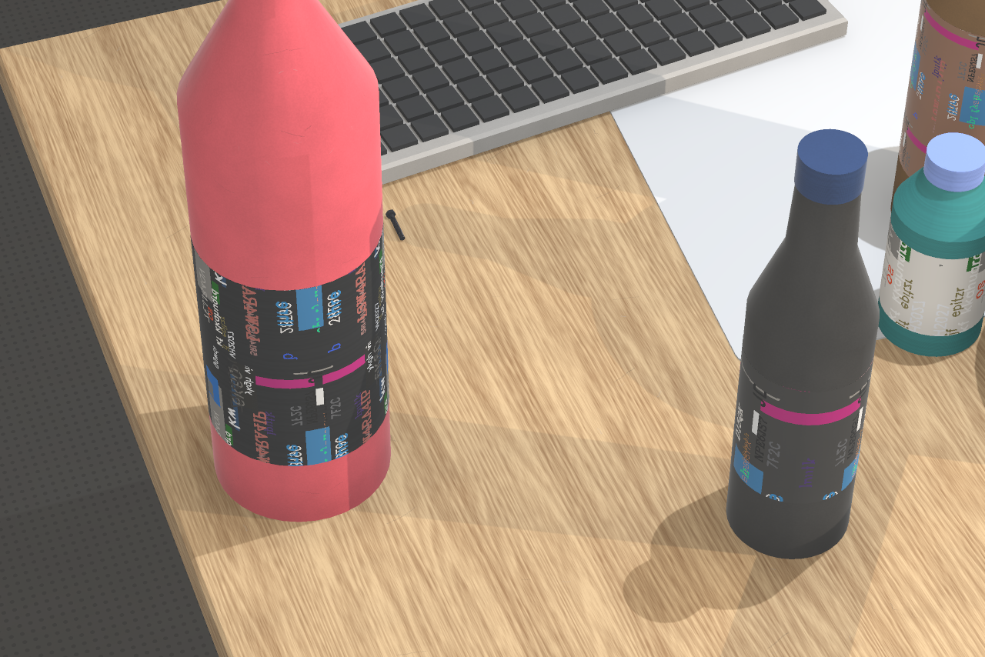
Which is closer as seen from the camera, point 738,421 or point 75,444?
point 738,421

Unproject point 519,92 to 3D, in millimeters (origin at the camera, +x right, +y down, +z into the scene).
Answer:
(15, -133, 1474)

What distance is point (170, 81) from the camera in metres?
1.51

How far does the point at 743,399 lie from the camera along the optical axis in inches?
47.36

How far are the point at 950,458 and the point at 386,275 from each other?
31.4 centimetres

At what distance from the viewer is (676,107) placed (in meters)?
1.49

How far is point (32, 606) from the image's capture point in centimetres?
213.5

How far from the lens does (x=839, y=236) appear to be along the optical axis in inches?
44.33

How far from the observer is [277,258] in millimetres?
1145

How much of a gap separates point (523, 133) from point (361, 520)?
29.5cm

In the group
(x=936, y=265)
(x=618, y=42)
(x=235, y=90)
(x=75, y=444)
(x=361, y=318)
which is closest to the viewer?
(x=235, y=90)

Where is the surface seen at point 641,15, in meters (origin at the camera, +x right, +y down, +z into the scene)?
(0.087, -0.184, 1.526)

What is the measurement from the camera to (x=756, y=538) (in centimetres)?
124.9

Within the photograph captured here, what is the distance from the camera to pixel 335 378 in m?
1.21

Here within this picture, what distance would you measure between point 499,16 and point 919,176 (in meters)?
0.32

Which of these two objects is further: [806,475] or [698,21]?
[698,21]

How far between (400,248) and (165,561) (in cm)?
82.9
